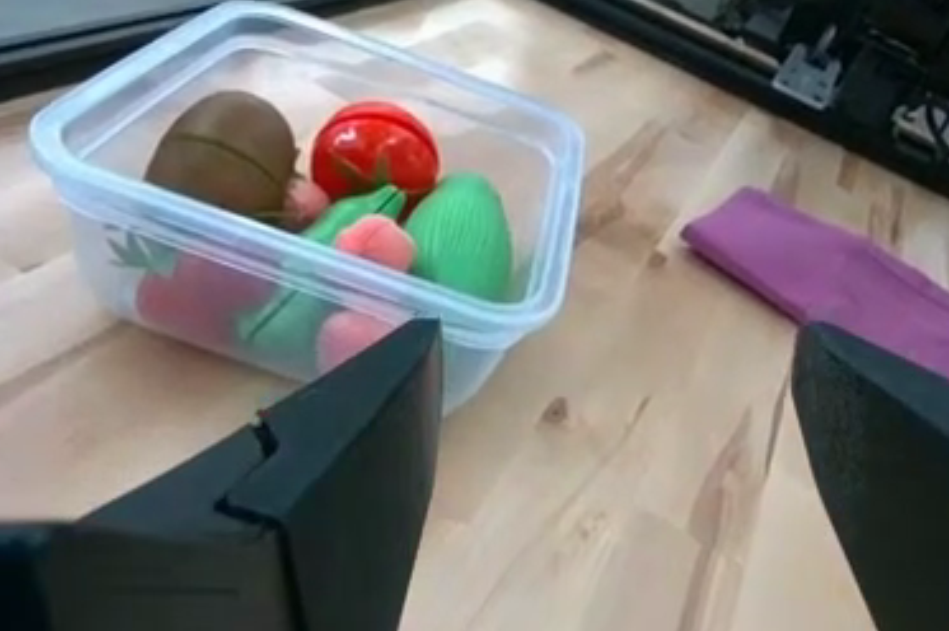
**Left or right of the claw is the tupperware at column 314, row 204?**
left

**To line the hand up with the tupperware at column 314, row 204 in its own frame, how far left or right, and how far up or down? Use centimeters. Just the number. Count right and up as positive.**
[-10.5, -5.5]

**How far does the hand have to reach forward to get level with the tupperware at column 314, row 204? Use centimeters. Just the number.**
21.7

